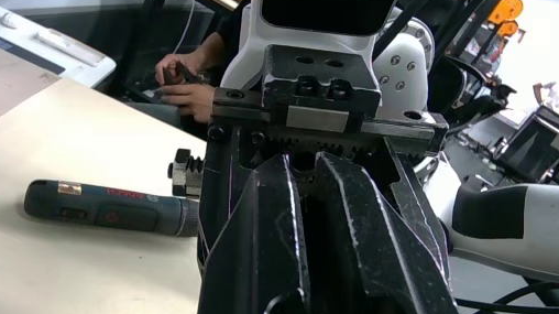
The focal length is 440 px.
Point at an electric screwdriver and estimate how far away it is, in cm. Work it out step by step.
Pixel: (66, 202)
Endpoints: (109, 226), (114, 188)
Span in the image = sqrt((114 - 109)^2 + (226 - 188)^2) = 38 px
True span ≈ 3.5 cm
Distance = focal length * true span / span in the image = 440 * 3.5 / 38 = 40.5 cm
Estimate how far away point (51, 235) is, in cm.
36.4
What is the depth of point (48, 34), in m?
0.994
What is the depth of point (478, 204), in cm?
31.5
